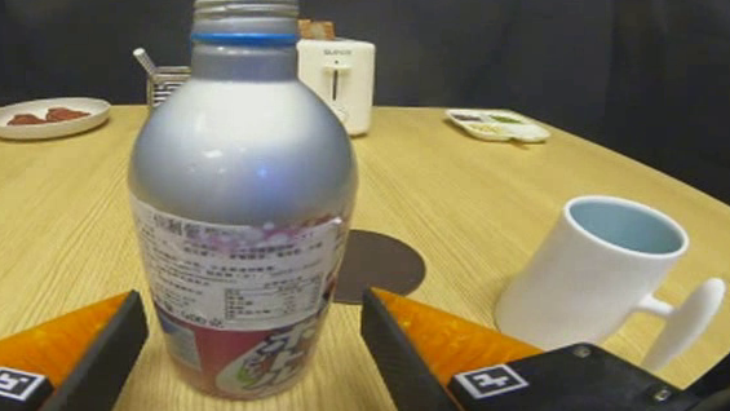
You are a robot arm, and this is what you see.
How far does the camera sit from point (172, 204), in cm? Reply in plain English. Looking through the camera, point (172, 204) is about 9.5 cm away.
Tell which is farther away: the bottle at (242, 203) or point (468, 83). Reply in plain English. Comparing the bottle at (242, 203) with point (468, 83), the object at greater depth is point (468, 83).
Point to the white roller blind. I don't see the white roller blind anywhere in the frame.
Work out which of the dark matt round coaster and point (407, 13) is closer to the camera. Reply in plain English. Weighing the dark matt round coaster against point (407, 13) for camera distance, the nearer is the dark matt round coaster.
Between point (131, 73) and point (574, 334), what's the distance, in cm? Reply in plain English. From point (131, 73) to point (574, 334) it is 76.6 cm.
